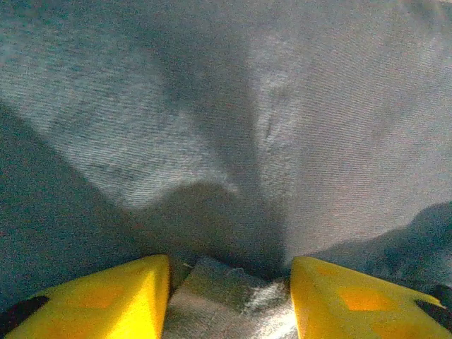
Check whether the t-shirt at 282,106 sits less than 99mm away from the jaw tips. yes
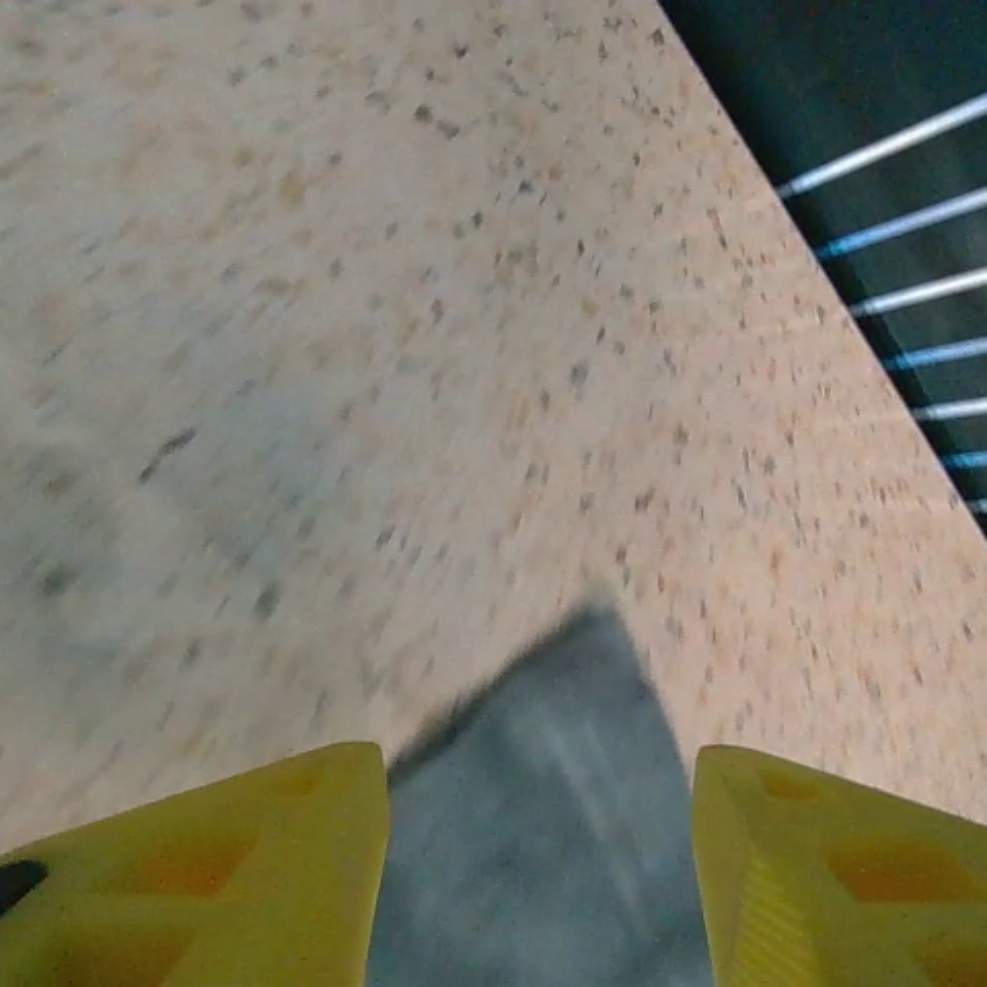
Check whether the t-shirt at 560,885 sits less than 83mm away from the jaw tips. yes
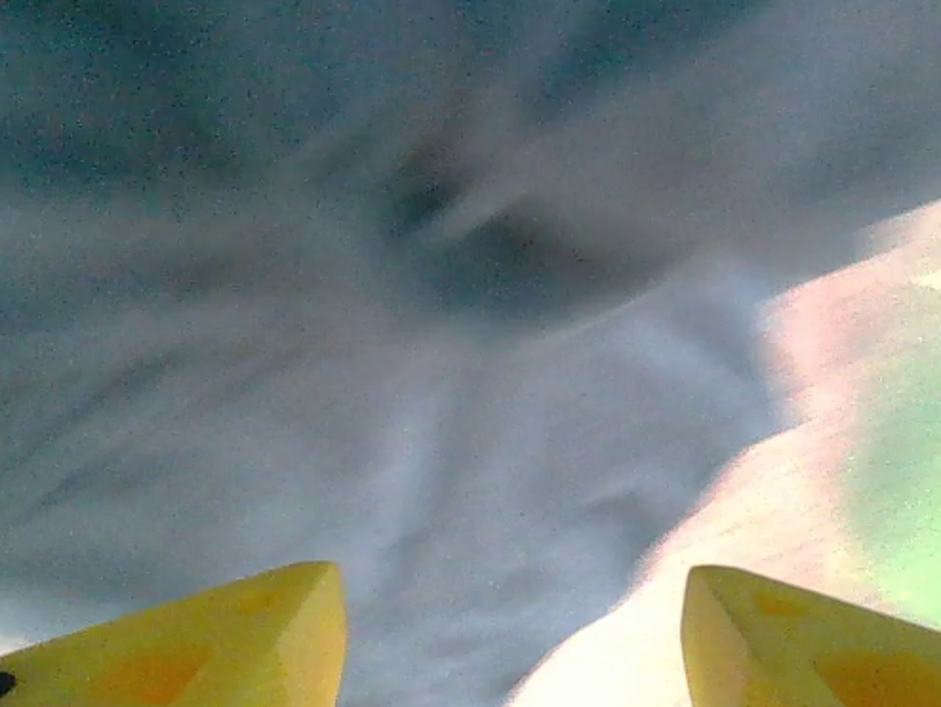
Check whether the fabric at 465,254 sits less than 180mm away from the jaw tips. yes
